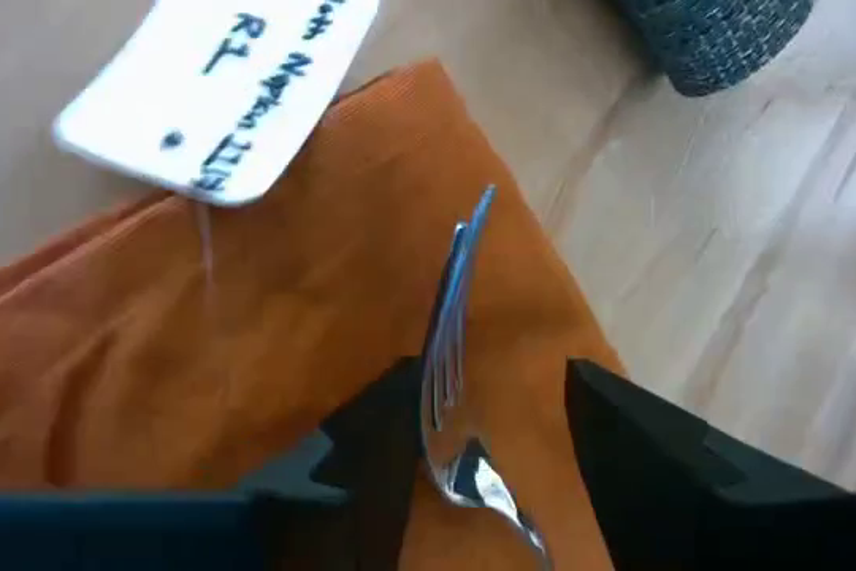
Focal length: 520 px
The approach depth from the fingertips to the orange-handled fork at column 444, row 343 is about 0.006 m.
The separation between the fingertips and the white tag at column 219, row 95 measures 0.076 m.
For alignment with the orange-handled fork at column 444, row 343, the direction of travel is left.
